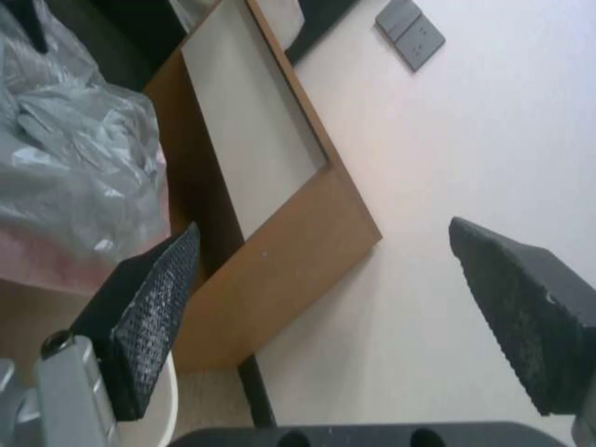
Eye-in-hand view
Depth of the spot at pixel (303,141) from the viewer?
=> It's 438 millimeters away.
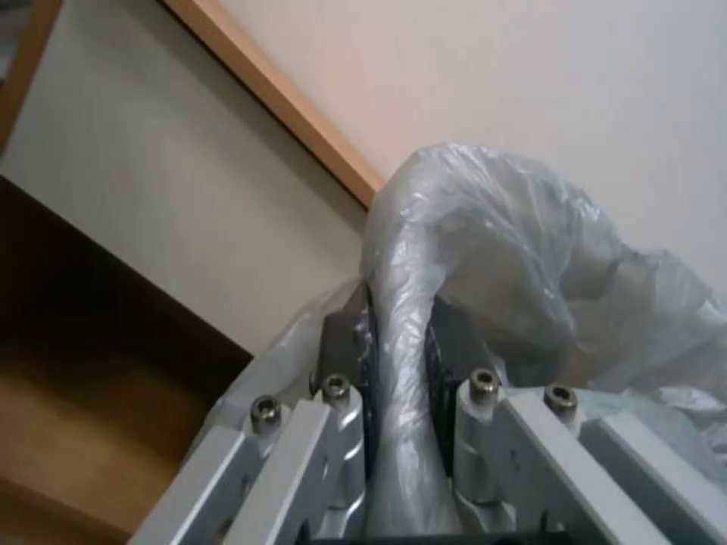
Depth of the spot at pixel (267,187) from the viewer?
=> It's 310 millimeters away.
